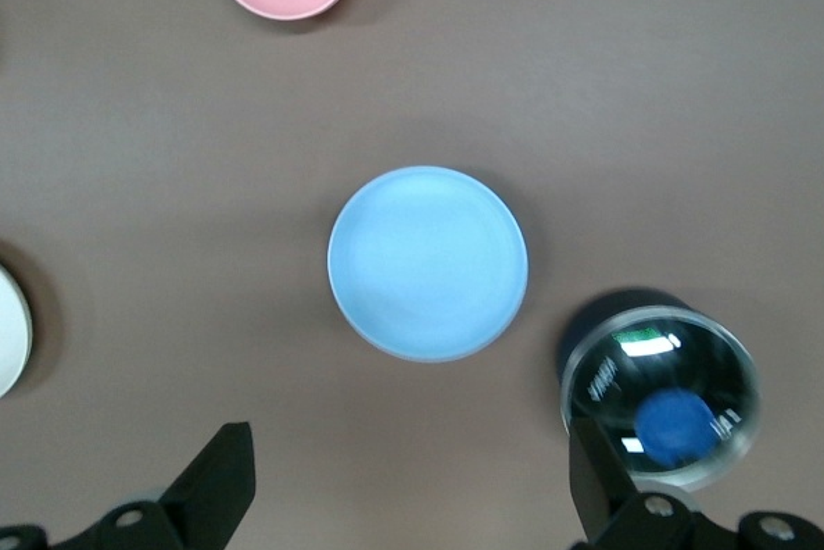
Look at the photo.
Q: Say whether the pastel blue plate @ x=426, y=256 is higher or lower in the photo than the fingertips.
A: higher
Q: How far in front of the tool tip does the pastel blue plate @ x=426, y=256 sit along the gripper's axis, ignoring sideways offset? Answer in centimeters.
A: 38.6
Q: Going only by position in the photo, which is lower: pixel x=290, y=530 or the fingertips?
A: pixel x=290, y=530
